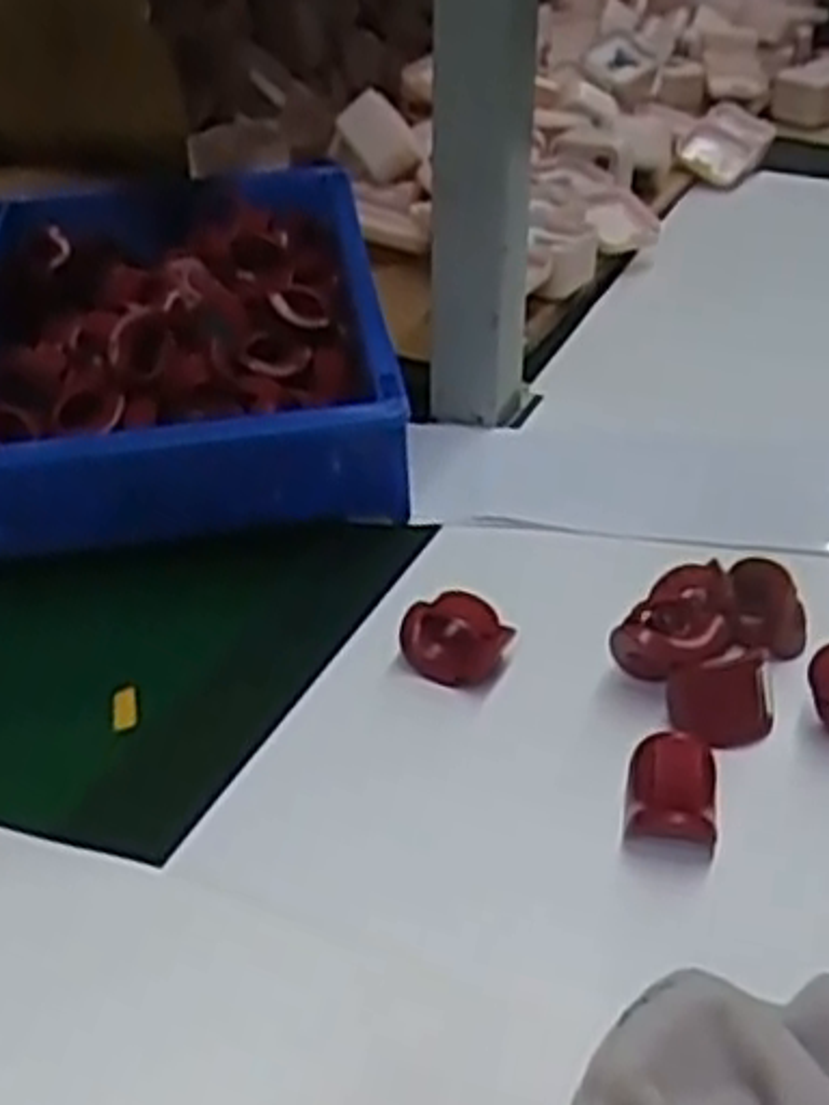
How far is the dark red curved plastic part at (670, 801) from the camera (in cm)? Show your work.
Endpoints: (670, 730), (671, 841)
Real size ≈ 3.7 cm
Apparent size = √((671 − 670)² + (841 − 730)²) = 111 px
Focal length ≈ 1300 px
Depth = focal length × real size / apparent size = 1300 × 3.7 / 111 = 43.3 cm
